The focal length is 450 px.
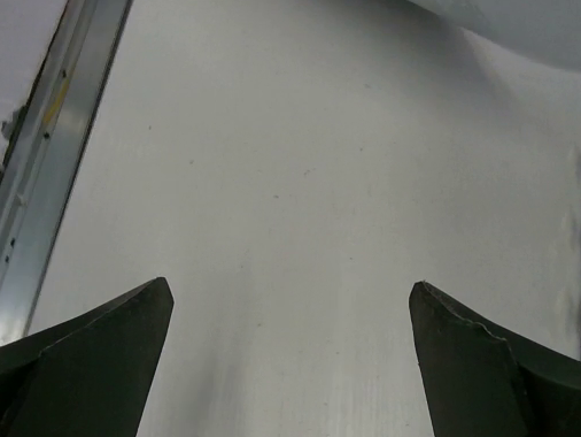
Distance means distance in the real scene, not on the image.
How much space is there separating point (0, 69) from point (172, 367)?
227 millimetres

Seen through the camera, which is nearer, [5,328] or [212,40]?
[5,328]

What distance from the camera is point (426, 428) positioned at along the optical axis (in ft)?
0.993

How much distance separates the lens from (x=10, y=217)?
0.931ft

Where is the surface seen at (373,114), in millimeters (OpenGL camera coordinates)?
(72, 90, -393)

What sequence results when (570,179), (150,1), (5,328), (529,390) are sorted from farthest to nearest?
(570,179) > (150,1) > (5,328) > (529,390)

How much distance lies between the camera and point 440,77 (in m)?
0.435

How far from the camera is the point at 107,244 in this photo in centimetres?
28.9

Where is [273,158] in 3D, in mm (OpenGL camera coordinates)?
(-12, 46, -348)

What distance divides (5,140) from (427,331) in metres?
0.287

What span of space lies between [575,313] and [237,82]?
1.147ft

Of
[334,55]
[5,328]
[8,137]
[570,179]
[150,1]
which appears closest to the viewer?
[5,328]

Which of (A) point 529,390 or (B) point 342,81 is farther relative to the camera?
(B) point 342,81

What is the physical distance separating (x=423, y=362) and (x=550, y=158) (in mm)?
392

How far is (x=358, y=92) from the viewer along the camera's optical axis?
397 millimetres

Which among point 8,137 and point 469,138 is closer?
point 8,137

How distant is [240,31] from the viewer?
0.383 meters

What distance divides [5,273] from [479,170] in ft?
1.231

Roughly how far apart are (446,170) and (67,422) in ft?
1.195

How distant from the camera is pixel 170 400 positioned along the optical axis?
0.871 ft

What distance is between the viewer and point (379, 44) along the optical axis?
1.399 ft

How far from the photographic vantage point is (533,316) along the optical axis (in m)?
0.364

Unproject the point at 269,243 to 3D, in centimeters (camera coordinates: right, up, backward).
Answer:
(-1.5, -1.8, -32.1)
